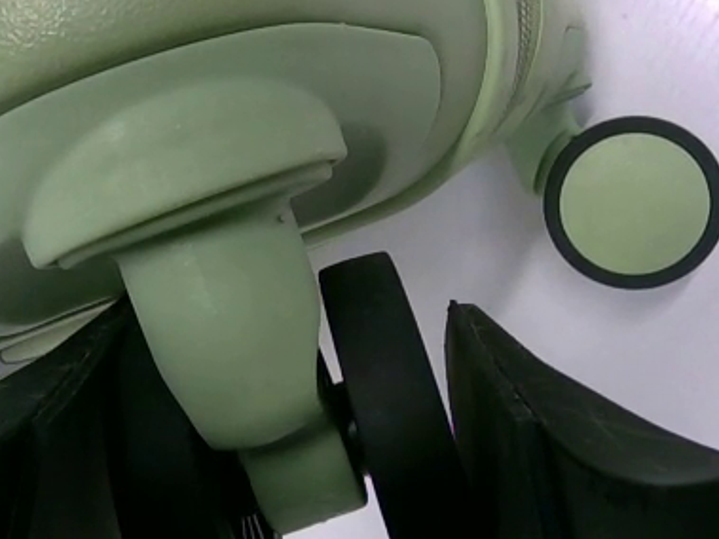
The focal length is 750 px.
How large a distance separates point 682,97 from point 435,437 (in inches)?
7.94

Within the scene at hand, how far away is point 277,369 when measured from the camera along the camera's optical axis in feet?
0.326

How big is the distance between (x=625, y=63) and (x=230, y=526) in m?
0.223

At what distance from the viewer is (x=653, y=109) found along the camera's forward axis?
0.869 ft

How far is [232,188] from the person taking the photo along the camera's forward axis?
0.087 metres

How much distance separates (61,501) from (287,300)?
3.5cm

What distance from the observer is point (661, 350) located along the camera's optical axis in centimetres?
28.5

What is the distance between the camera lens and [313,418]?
0.107 meters

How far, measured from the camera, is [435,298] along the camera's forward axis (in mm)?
321

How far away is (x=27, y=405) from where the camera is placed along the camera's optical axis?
9.1 centimetres

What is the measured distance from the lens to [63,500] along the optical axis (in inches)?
3.35

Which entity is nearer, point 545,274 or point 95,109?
point 95,109

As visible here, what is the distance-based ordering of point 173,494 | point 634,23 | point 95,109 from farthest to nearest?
1. point 634,23
2. point 173,494
3. point 95,109

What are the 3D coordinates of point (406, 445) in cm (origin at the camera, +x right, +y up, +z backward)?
(0.7, -2.5, -10.7)

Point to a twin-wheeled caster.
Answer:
(389, 437)

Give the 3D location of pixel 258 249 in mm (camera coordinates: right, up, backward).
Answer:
(-13, 3, -95)

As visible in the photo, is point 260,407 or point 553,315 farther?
point 553,315
